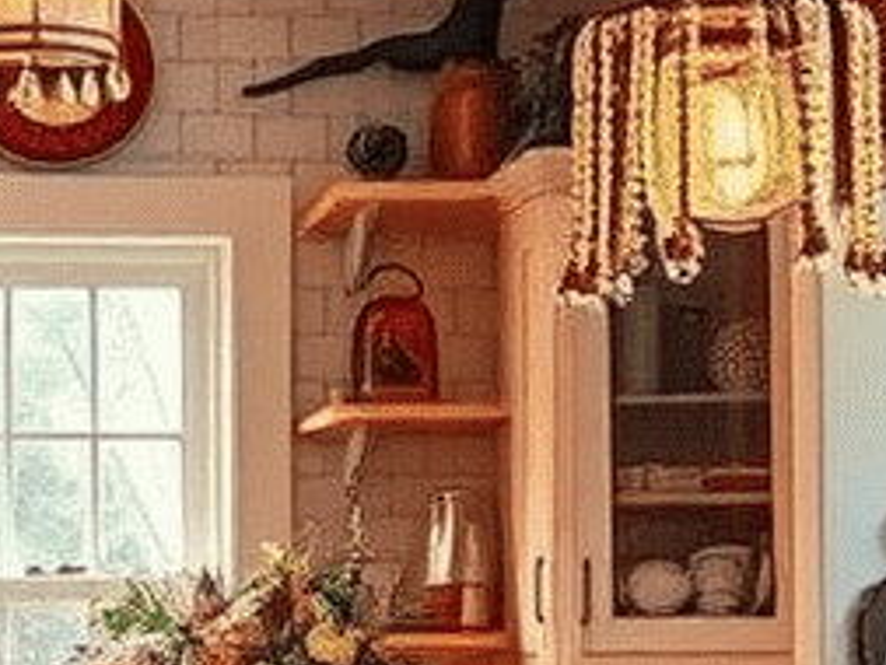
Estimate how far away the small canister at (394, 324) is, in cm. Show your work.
Opposite edges: (394, 262), (394, 402)
Real size ≈ 24.4 cm
Size in pixels = 402 - 262 = 140 px
Focal length ≈ 3640 px
Depth = focal length * real size / size in pixels = 3640 * 24.4 / 140 = 634.4 cm
